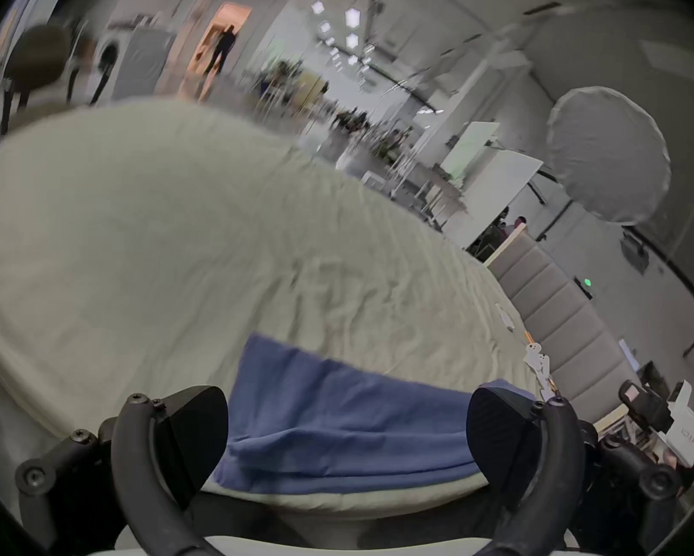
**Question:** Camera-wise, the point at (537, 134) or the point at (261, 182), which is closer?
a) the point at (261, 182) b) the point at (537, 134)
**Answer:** a

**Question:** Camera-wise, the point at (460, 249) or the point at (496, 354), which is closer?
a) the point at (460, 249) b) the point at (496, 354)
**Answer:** b

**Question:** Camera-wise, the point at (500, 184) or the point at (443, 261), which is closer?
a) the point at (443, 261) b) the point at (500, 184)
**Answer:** a

